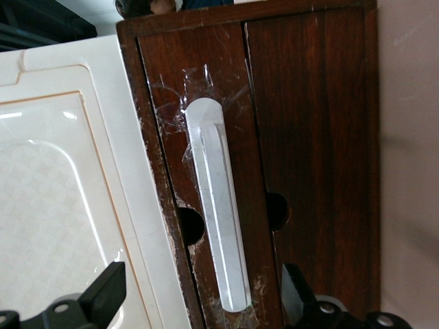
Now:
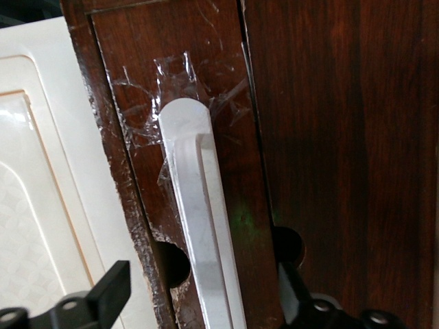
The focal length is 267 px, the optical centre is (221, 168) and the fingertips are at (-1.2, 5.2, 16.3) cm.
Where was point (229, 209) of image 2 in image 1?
[235, 181]
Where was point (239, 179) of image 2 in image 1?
[242, 158]
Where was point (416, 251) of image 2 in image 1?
[367, 210]
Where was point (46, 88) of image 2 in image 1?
[97, 90]
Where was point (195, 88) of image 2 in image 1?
[212, 90]
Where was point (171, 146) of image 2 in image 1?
[194, 133]
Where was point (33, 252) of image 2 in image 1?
[78, 221]
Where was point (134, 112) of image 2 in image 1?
[166, 108]
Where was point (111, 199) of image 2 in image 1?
[144, 176]
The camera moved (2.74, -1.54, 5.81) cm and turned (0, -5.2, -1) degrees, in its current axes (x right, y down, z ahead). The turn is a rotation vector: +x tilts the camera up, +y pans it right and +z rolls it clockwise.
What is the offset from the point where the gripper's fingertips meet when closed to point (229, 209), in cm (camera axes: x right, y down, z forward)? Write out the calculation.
Match in image 1: (235, 181)
Lens distortion: small
Corrected for the turn = (235, 181) rotated by (0, 5.2, 1) degrees = (259, 182)
Disparity in x = 259 - 229 = 30 px
Pixels from centre = 259 - 221 = 38 px
Depth = (focal length * move right - pixels from centre * move ahead) / disparity = (267 * 2.74 - 38 * 5.81) / 30 = (731.58 - 220.78) / 30 = 510.8 / 30 = 17.0 cm
Right of the camera = (x - centre x) * depth / focal length = (229 - 221) * 17.0 / 267 = 0.5 cm
Down from the camera = (y - centre y) * depth / focal length = (209 - 168) * 17.0 / 267 = 2.6 cm
Offset = (right, down, depth) - fingertips = (0.5, 2.6, 17.0) - (-1.2, 5.2, 16.3) = (1.7, -2.6, 0.7) cm
Between the fingers? no
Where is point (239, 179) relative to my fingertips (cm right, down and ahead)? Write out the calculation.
Match in image 1: (242, 158)
Lens distortion: small
Corrected for the turn = (242, 158) rotated by (0, 5.2, 1) degrees = (267, 158)
Disparity in x = 267 - 239 = 28 px
Pixels from centre = 267 - 221 = 46 px
Depth = (focal length * move right - pixels from centre * move ahead) / disparity = (267 * 2.74 - 46 * 5.81) / 28 = (731.58 - 267.26) / 28 = 464.32 / 28 = 16.6 cm
Right of the camera = (x - centre x) * depth / focal length = (239 - 221) * 16.6 / 267 = 1.1 cm
Down from the camera = (y - centre y) * depth / focal length = (179 - 168) * 16.6 / 267 = 0.7 cm
Offset = (right, down, depth) - fingertips = (1.1, 0.7, 16.6) - (-1.2, 5.2, 16.3) = (2.3, -4.5, 0.3) cm
Between the fingers? no
